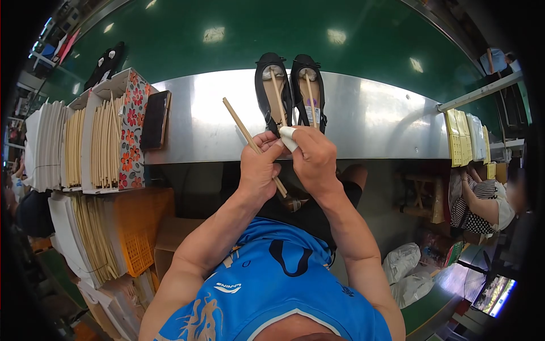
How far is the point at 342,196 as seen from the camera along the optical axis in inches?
12.24

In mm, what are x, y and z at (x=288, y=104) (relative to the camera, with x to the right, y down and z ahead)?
(41, -140, 372)

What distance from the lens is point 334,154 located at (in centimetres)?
27.6

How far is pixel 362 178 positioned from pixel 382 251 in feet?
3.400

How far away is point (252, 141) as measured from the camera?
335 mm

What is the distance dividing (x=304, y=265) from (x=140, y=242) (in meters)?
0.850

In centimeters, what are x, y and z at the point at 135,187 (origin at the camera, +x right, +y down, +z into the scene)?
(-33.6, 4.8, 33.8)

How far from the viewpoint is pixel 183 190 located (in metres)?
1.160

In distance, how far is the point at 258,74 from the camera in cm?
37.5

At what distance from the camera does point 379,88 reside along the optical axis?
1.394 ft

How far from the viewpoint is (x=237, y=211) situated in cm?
30.3

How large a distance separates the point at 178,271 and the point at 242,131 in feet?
0.951

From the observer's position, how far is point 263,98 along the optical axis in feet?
1.210

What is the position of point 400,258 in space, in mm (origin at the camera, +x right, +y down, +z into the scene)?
(1031, 723, 963)

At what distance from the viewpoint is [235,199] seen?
306mm
